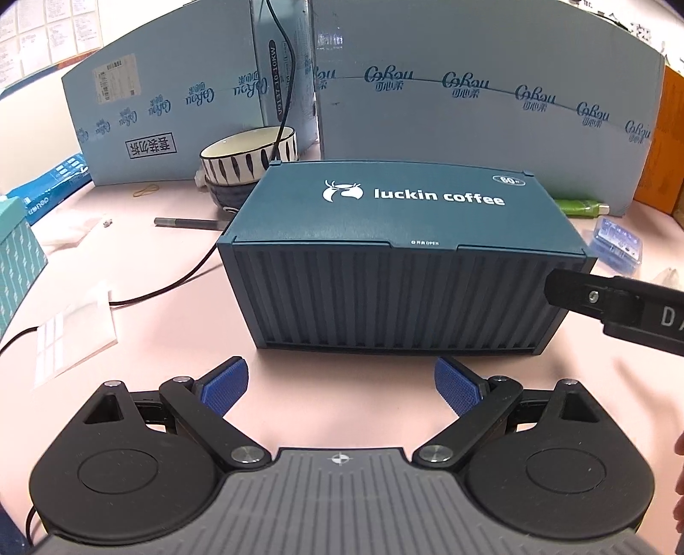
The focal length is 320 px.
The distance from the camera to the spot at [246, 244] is 0.159 m.
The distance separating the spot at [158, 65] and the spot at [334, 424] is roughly 0.496 m.
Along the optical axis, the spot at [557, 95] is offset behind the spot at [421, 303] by 0.082 m.
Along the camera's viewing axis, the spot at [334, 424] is 0.180 m out.
